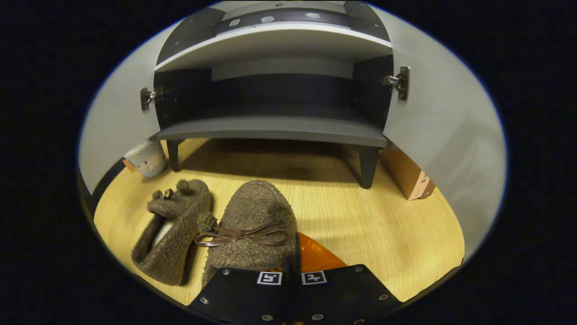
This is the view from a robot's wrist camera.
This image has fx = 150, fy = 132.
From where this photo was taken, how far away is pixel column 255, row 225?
116 millimetres
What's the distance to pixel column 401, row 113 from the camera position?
134 millimetres
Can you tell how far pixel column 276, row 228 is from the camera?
118 millimetres
